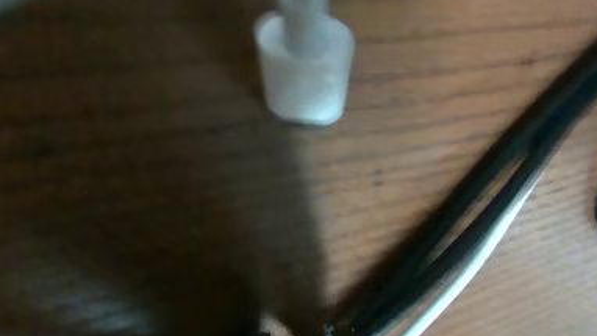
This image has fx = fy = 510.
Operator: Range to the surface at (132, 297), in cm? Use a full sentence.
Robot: The distance between the lens and the surface at (132, 297) is 7.8 cm.
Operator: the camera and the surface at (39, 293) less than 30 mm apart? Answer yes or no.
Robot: no
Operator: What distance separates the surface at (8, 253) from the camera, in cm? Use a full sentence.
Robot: From where the picture was taken, the surface at (8, 253) is about 6.5 cm away.
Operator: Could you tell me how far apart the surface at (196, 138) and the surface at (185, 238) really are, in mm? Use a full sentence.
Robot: distance from the surface at (196, 138) to the surface at (185, 238) is roughly 17 mm
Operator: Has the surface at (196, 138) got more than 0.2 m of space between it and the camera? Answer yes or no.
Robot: no
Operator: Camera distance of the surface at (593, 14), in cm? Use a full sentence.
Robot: From where the picture was taken, the surface at (593, 14) is about 10.4 cm away.
